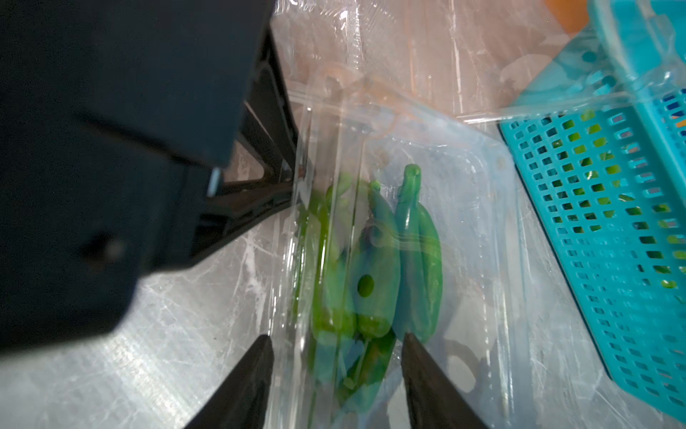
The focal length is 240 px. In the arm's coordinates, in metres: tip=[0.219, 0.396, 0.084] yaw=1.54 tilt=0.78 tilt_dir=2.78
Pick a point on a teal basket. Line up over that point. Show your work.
Teal basket: at (601, 182)
Spot straight below the gripper: (305, 320)
Gap right in the picture ≈ 0.221 m
Gap up in the picture ≈ 0.095 m
Picture right, in the arm's axes = (cos(yaw), sin(yaw)) = (cos(1.54), sin(1.54)) = (0.031, 1.000)
Picture up, in the arm's axes = (-sin(yaw), cos(yaw)) = (-1.000, 0.031)
Move = gap right × picture right + gap up × picture up = 0.221 × (0.031, 1.000) + 0.095 × (-1.000, 0.031) = (-0.088, 0.224) m
Goal = tip + move = (0.219, 0.396) + (-0.088, 0.224) = (0.131, 0.620) m
Length of the move = √((-0.088)² + 0.224²) = 0.241 m
Lined up already (within 0.02 m)? 0.241 ≥ 0.02, so no
